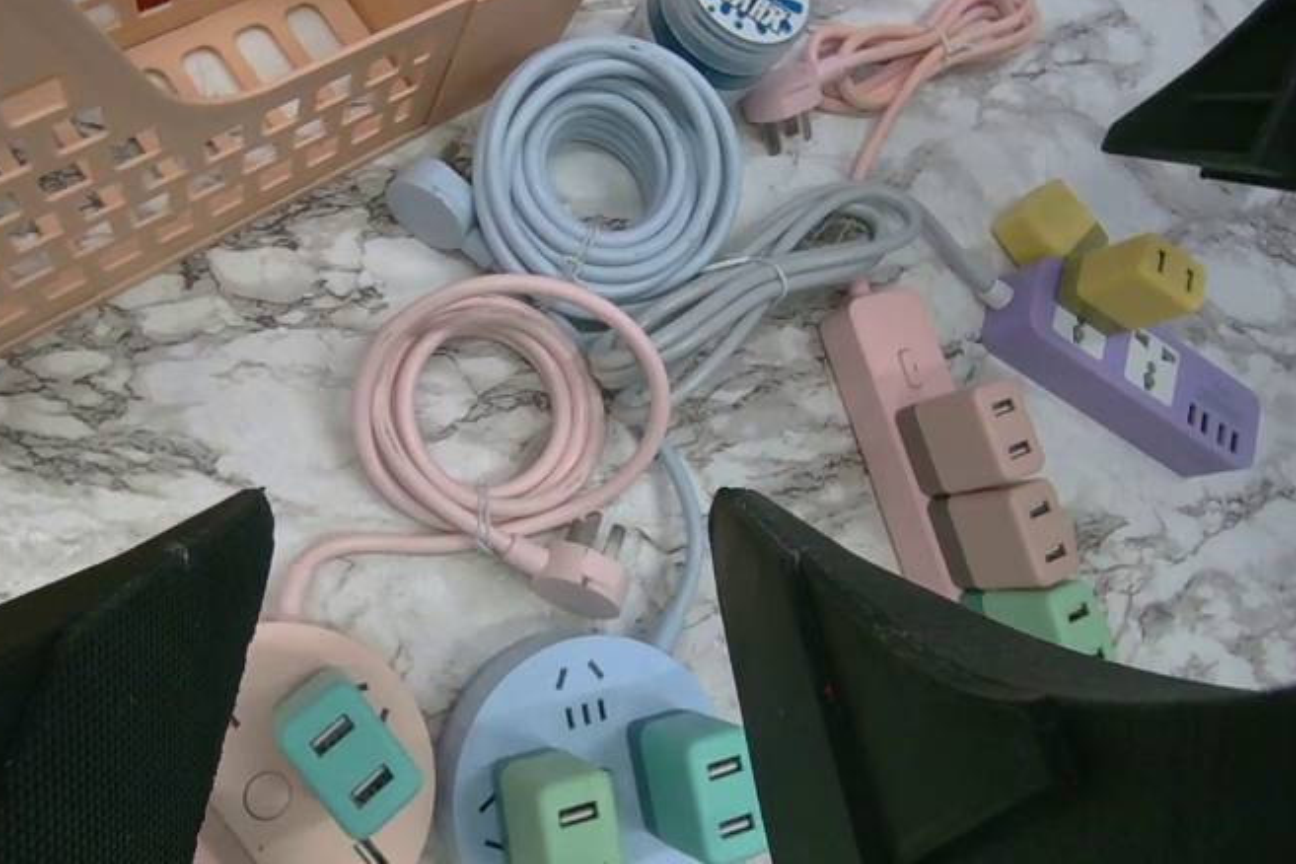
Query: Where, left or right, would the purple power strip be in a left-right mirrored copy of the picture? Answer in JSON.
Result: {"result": "left"}
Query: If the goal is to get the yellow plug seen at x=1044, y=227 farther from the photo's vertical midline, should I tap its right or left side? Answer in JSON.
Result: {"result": "left"}
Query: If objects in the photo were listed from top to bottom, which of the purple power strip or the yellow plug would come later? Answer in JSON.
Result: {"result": "the purple power strip"}
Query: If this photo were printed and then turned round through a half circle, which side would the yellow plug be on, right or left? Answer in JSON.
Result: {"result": "left"}
